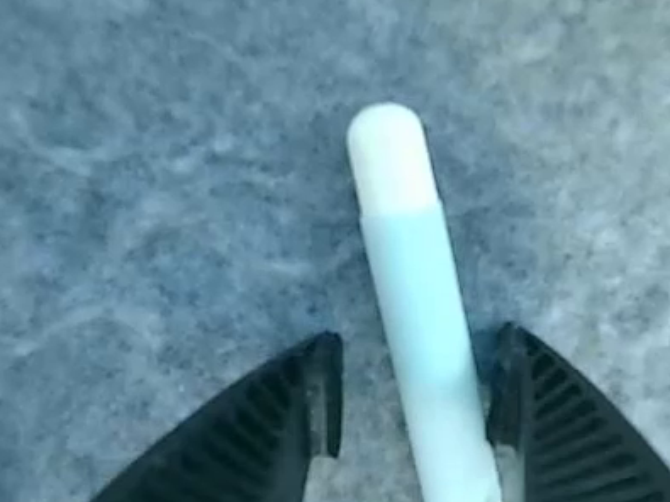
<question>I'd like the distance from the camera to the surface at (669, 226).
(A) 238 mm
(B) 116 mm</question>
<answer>(B) 116 mm</answer>
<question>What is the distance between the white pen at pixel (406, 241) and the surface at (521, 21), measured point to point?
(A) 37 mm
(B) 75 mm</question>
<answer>(A) 37 mm</answer>
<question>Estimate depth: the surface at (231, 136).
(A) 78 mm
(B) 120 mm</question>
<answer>(B) 120 mm</answer>
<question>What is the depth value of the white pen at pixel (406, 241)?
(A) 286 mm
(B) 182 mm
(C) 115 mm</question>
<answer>(C) 115 mm</answer>
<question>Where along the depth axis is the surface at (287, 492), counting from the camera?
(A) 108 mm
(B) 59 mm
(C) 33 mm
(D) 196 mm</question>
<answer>(A) 108 mm</answer>
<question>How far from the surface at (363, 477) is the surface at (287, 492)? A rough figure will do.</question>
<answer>28 mm.</answer>
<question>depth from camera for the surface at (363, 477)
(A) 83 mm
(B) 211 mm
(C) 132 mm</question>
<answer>(C) 132 mm</answer>
